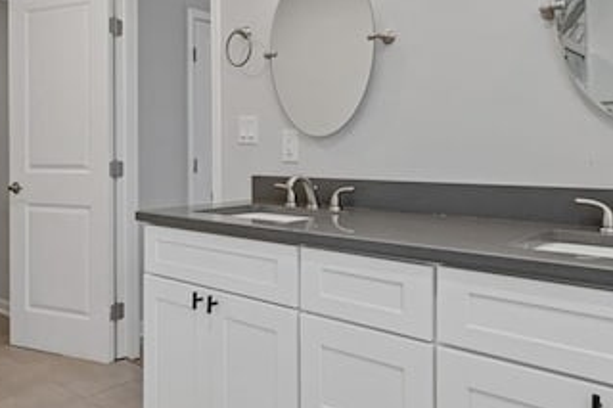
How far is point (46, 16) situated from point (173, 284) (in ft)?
7.12

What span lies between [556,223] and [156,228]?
1255 millimetres

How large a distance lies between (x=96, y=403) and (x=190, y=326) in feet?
3.79

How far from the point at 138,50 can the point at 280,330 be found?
2537 mm

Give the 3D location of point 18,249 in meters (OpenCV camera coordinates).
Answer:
(-1.70, 0.26, 3.42)

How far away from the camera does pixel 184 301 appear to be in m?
1.84

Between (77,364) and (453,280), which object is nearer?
(453,280)

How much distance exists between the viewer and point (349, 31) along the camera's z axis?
2089 millimetres

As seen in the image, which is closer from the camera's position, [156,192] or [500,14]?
[500,14]

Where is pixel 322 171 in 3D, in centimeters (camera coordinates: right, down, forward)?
(6, -13, 223)

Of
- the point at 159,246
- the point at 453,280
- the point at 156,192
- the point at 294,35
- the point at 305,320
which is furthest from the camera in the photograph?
the point at 156,192

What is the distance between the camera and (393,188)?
6.55 feet

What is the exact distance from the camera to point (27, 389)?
9.27 ft

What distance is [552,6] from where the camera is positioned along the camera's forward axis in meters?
1.58

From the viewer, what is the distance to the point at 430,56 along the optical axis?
73.7 inches

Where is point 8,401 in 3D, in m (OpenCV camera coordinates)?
(-1.36, 0.89, 2.69)

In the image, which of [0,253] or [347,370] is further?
[0,253]

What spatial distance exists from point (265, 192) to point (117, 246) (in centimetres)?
118

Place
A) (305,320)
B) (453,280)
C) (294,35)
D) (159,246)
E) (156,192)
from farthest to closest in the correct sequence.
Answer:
(156,192)
(294,35)
(159,246)
(305,320)
(453,280)

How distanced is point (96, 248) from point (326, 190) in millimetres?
1578

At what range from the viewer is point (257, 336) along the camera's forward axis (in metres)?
1.64

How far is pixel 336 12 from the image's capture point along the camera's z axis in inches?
83.7

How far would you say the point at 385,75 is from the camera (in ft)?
6.56
